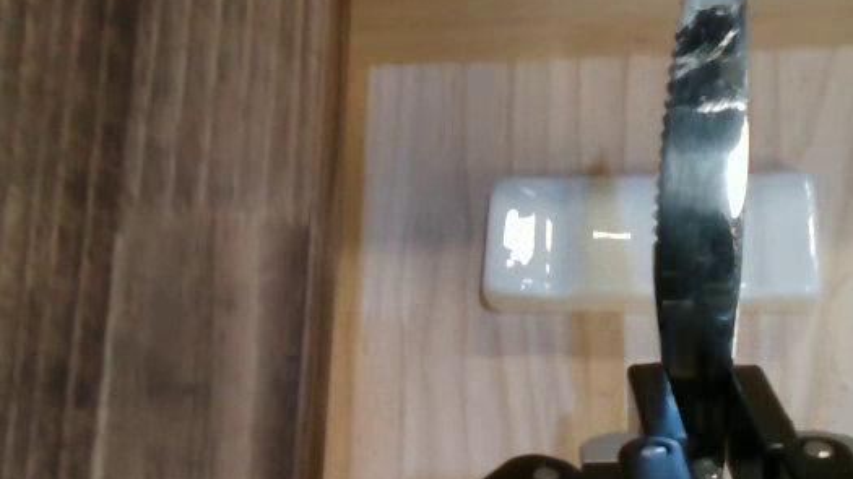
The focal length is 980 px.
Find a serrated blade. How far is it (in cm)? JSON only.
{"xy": [702, 187], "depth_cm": 15.8}
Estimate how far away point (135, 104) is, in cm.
24.3
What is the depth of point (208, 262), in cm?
23.2
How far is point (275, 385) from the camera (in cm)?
22.3
